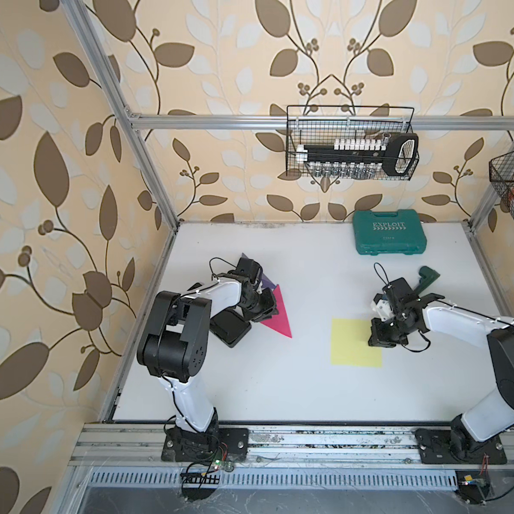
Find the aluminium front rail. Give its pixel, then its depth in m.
(359, 446), 0.759 m
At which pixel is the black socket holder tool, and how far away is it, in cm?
(393, 154), 85.5 cm
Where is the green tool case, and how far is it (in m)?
(389, 231), 1.138 m
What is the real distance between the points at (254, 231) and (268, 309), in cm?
43.8
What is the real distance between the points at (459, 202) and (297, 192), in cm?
61.5
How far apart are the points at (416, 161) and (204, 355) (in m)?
0.71
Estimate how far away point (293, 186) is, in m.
1.14
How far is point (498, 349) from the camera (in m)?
0.47
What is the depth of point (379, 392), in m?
0.86
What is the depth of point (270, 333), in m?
0.95
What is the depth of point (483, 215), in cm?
120.0
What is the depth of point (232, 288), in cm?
68.1
